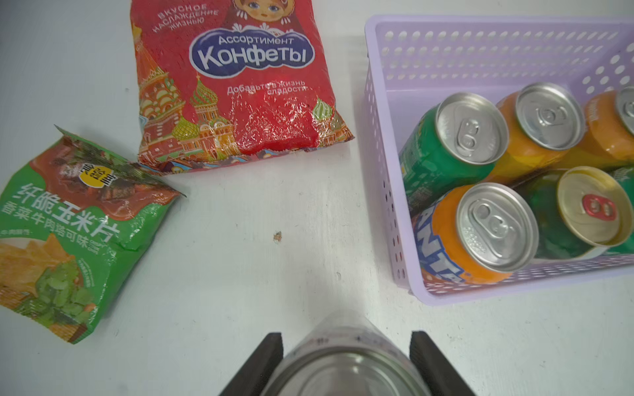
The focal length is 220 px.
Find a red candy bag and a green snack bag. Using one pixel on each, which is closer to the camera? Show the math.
Red candy bag: at (236, 96), depth ≈ 22.0 cm
Green snack bag: at (84, 208), depth ≈ 19.3 cm
Comparison: 19.3 < 22.0
Answer: green snack bag
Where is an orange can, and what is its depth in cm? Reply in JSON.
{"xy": [476, 237], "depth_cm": 14.0}
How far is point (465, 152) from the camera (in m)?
0.158
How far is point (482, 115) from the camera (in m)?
0.166
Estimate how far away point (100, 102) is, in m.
0.261
